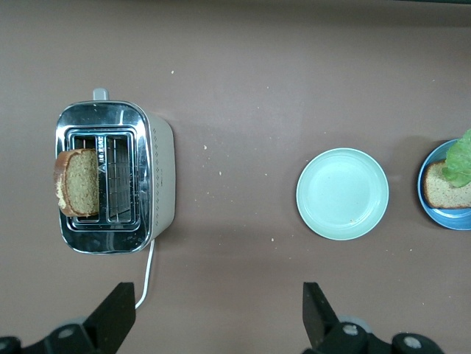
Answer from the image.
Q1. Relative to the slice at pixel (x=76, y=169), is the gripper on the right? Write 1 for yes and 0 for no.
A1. 1

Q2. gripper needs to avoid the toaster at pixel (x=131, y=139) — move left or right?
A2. right

